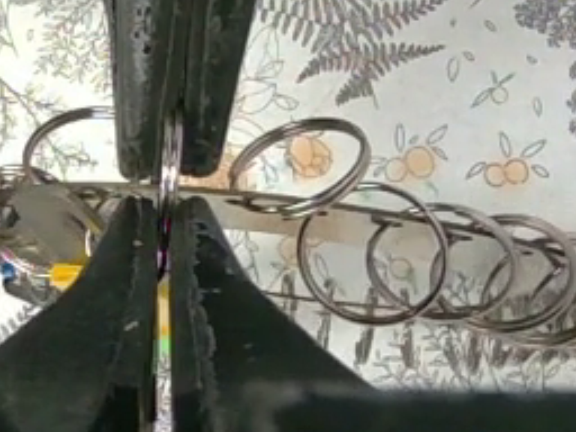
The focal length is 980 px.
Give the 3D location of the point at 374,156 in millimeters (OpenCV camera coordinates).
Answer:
(34, -25, 401)

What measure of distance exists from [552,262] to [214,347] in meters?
0.302

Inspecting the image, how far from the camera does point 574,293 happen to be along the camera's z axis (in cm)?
36.5

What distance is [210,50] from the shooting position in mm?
134

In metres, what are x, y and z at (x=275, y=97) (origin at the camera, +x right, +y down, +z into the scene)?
(-0.006, -0.050, 0.411)

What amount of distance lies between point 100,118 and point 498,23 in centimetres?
17.1

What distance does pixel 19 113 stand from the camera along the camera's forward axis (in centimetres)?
42.4

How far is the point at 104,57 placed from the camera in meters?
0.424

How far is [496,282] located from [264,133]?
10.6 cm

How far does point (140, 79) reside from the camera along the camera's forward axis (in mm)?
135

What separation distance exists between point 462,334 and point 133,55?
27.3cm

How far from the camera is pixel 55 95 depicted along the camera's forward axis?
42.4 centimetres

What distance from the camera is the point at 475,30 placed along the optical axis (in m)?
0.404

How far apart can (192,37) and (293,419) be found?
0.104 m

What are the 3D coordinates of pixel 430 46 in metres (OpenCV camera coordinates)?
(0.058, -0.071, 0.406)

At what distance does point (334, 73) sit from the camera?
0.409 m

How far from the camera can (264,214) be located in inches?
15.55

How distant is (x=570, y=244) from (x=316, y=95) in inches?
4.50
